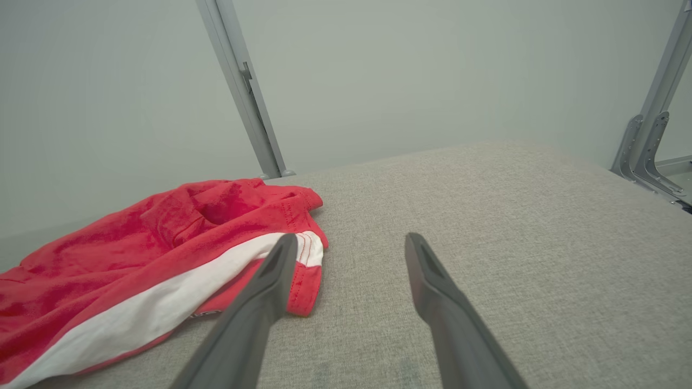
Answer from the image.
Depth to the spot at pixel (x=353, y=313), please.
0.166 m.
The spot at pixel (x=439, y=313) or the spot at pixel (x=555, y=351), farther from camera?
The spot at pixel (x=555, y=351).
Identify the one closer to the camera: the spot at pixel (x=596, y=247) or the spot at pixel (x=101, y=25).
The spot at pixel (x=596, y=247).
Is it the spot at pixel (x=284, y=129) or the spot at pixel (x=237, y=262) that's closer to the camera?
The spot at pixel (x=237, y=262).
